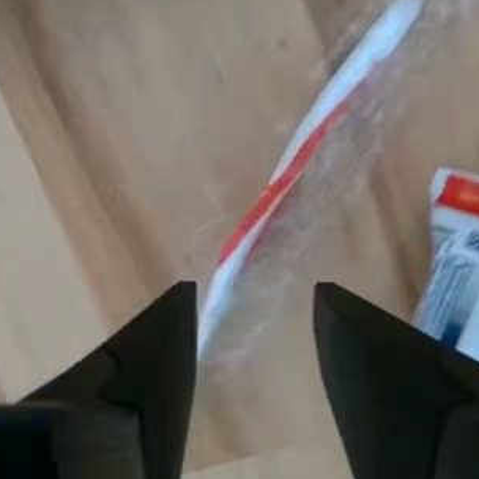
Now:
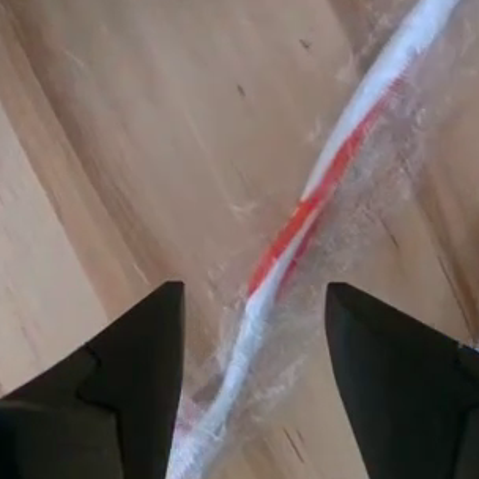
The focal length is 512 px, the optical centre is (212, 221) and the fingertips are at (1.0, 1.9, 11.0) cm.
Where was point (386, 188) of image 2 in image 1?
[345, 177]
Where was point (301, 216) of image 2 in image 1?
[269, 198]
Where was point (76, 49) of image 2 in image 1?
[69, 29]
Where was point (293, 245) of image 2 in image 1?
[260, 223]
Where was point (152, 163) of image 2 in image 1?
[134, 141]
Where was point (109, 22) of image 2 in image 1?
[102, 9]
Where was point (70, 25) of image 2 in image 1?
[64, 6]
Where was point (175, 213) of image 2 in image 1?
[154, 189]
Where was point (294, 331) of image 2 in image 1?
[256, 300]
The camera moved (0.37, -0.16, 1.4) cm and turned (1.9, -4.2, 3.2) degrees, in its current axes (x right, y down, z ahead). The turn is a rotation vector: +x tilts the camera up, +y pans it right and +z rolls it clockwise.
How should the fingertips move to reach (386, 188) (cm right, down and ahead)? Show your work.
Same point in image 1: (345, 177)
Lens distortion: small
Corrected for the turn = (345, 177) rotated by (-1.9, 4.2, -3.2) degrees = (383, 185)
Parallax in x = 383 − 386 = -3 px, too small to triangulate
Estimated depth ≈ 13.3 cm
Right of the camera = (x − centre x) × depth / focal length = (386 − 212) × 13.3 / 512 = 4.5 cm
Down from the camera = (y − centre y) × depth / focal length = (188 − 221) × 13.3 / 512 = -0.9 cm
From the fingertips = (right, down, depth) − fingertips = (4.5, -0.9, 13.3) − (1.0, 1.9, 11.0) = (3.5, -2.8, 2.3) cm
Is that point where the fingertips would close? no
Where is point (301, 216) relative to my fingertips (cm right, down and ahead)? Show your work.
Same point in image 1: (269, 198)
Lens distortion: small
Corrected for the turn = (269, 198) rotated by (-1.9, 4.2, -3.2) degrees = (306, 211)
Parallax in x = 306 − 301 = 5 px, too small to triangulate
Estimated depth ≈ 13.7 cm
Right of the camera = (x − centre x) × depth / focal length = (301 − 212) × 13.7 / 512 = 2.4 cm
Down from the camera = (y − centre y) × depth / focal length = (216 − 221) × 13.7 / 512 = -0.1 cm
From the fingertips = (right, down, depth) − fingertips = (2.4, -0.1, 13.7) − (1.0, 1.9, 11.0) = (1.4, -2.0, 2.7) cm
Is that point where the fingertips would close? no
